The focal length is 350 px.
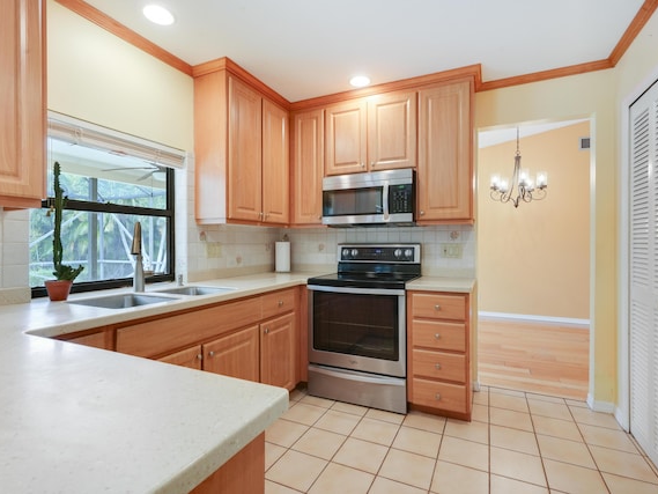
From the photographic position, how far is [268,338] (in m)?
2.26

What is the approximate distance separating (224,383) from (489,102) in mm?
2735

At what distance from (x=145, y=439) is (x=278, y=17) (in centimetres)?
204

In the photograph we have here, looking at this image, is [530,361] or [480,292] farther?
[480,292]

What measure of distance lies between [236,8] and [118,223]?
1458mm

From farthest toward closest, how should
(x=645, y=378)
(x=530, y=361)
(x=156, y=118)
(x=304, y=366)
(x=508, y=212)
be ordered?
1. (x=508, y=212)
2. (x=530, y=361)
3. (x=304, y=366)
4. (x=156, y=118)
5. (x=645, y=378)

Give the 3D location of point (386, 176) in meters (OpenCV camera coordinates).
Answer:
(0.43, -0.52, 2.56)

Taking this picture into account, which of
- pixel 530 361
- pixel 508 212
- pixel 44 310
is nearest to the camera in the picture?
pixel 44 310

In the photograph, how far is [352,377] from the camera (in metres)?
2.40

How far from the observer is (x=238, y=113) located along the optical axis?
8.01 feet

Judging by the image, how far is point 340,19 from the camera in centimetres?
187

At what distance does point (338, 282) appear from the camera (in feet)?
7.94

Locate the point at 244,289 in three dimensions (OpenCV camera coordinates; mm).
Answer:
(-492, 251, 2043)

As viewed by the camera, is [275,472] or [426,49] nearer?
[275,472]

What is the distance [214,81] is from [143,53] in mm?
424

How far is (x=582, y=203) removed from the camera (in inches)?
171

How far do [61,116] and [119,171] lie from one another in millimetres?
550

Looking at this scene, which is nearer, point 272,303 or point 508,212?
point 272,303

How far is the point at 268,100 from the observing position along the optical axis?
276cm

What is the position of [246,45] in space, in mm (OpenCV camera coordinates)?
(-501, -1236, 2139)

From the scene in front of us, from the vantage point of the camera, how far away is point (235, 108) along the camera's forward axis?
2410 mm

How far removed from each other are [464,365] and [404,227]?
45.7 inches

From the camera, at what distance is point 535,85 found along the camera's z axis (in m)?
2.45
